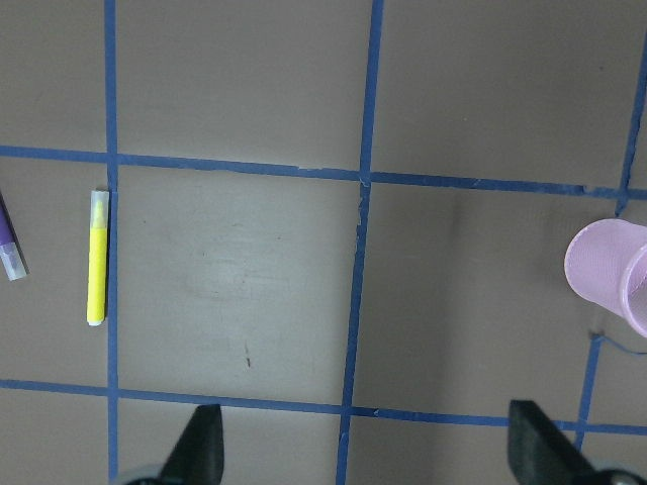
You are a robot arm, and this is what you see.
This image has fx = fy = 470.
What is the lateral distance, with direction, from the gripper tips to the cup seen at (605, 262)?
Right: 0.213 m
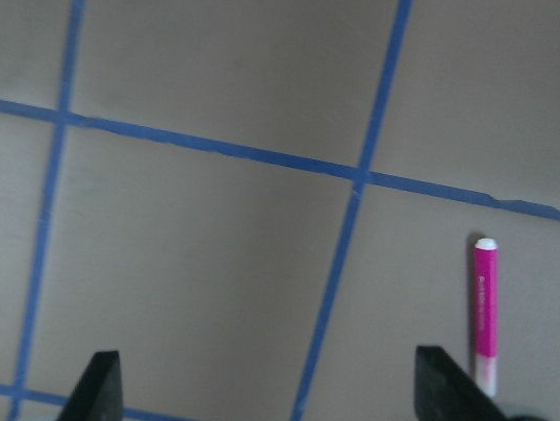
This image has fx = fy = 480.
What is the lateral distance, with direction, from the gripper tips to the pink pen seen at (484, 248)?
Right: 0.194 m
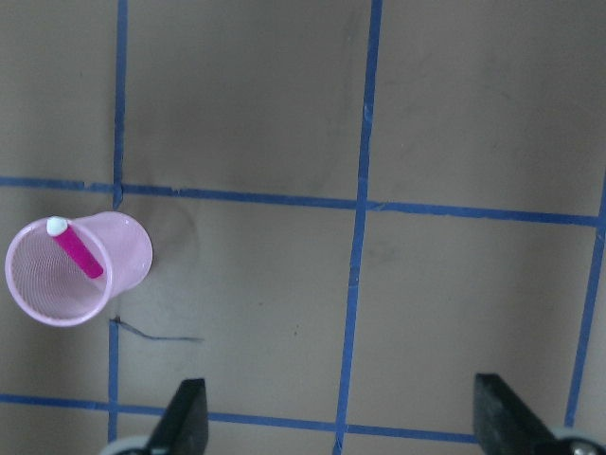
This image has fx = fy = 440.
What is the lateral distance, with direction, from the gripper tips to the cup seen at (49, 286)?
Left: 0.242 m
